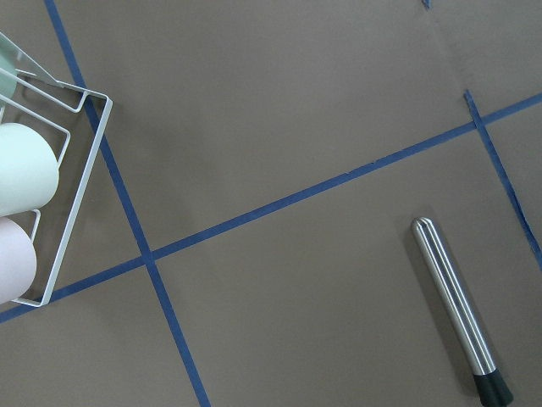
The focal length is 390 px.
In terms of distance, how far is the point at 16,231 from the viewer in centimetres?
31.7

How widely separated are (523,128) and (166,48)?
0.418 m

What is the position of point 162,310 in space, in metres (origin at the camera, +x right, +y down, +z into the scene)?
(-0.115, 0.110, 0.413)

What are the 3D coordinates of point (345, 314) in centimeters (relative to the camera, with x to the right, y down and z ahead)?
(8.0, 11.7, 42.4)

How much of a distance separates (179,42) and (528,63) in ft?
1.334

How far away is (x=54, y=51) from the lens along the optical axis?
428 millimetres

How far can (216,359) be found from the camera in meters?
0.412

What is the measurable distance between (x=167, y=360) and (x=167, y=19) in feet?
1.214

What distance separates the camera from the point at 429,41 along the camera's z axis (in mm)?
457

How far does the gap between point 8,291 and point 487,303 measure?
1.520 feet

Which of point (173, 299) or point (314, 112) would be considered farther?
point (314, 112)

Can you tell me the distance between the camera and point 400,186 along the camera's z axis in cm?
44.0

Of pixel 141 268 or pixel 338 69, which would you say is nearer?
pixel 141 268

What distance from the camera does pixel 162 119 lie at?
1.411 feet

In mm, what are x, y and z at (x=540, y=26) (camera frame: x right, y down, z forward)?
(322, -214, 467)

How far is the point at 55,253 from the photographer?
1.344 feet

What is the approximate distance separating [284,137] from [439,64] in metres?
0.200

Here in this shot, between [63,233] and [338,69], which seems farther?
[338,69]

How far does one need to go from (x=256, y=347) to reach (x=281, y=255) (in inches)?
3.92

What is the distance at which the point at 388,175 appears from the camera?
441 mm

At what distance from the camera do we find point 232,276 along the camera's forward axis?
0.421 meters
